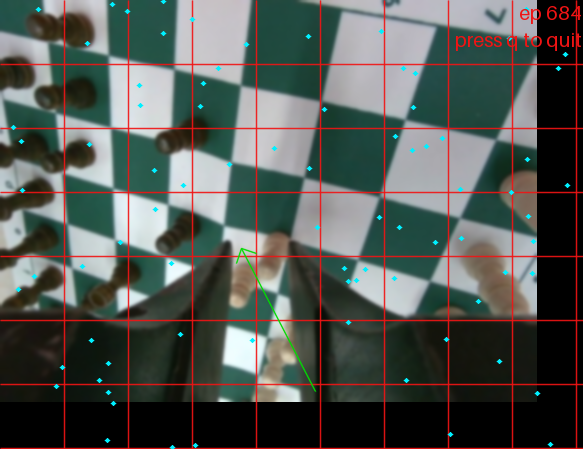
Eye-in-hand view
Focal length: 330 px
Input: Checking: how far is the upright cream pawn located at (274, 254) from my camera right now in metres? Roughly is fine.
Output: 0.16
